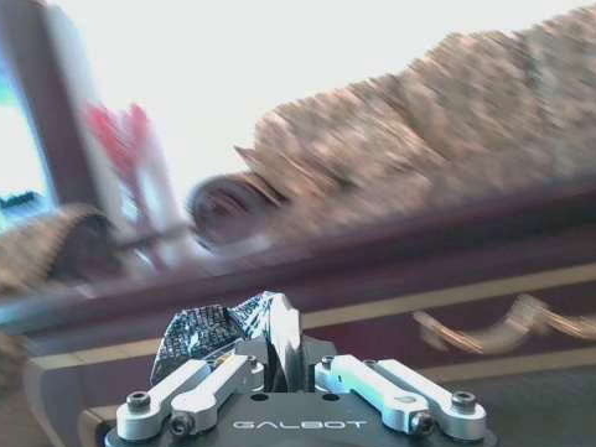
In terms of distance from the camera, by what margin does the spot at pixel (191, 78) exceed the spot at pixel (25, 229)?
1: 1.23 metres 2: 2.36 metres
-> 1
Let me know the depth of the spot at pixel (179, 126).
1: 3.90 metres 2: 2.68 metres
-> 2
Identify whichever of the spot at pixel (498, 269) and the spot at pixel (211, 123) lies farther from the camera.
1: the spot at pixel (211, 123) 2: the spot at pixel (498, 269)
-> 1
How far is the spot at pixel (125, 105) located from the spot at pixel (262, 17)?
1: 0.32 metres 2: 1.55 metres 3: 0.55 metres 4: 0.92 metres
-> 4
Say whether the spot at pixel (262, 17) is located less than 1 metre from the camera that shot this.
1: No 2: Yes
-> 1
